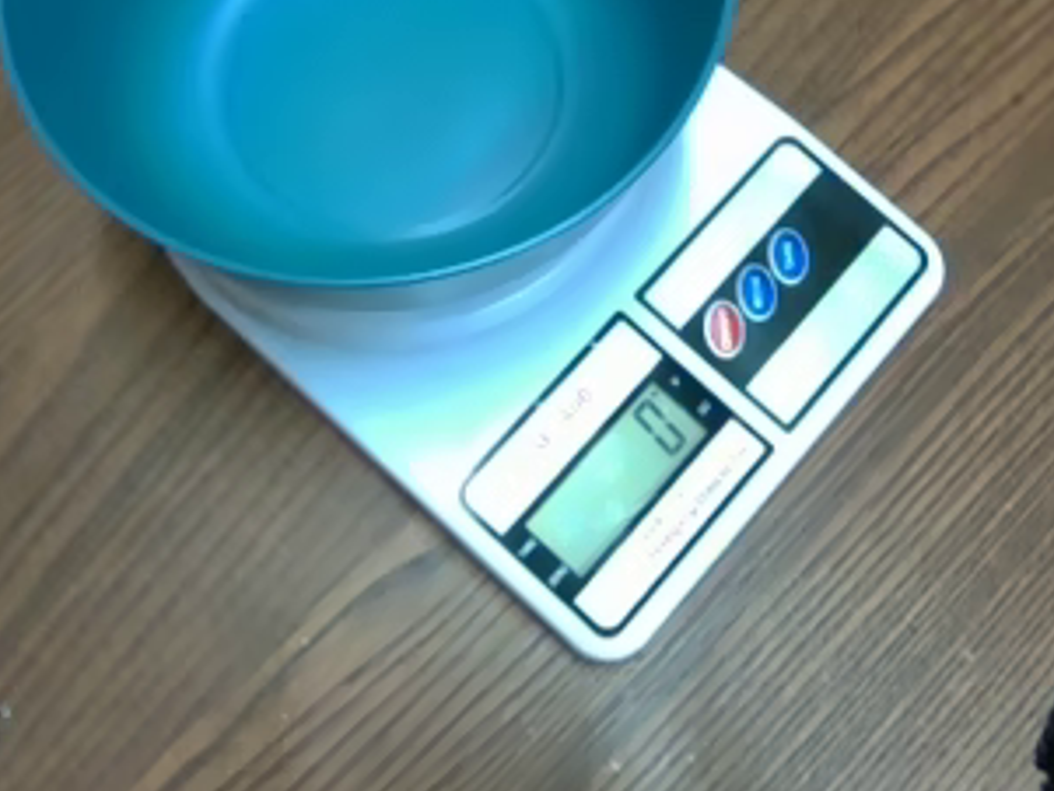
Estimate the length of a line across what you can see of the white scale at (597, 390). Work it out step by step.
Actual size ≈ 15.2 cm
Edges: (389, 475), (747, 85)
Size in the image = √((747 - 389)² + (475 - 85)²) = 529 px
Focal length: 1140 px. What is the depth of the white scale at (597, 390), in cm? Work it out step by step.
Distance = focal length × actual size / size in the image = 1140 × 15.2 / 529 = 32.8 cm
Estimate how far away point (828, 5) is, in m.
0.368
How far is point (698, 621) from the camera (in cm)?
30.6
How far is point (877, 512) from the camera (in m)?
0.315
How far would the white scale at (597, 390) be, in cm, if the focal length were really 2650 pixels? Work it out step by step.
Distance = focal length × actual size / size in the image = 2650 × 15.2 / 529 = 76.1 cm
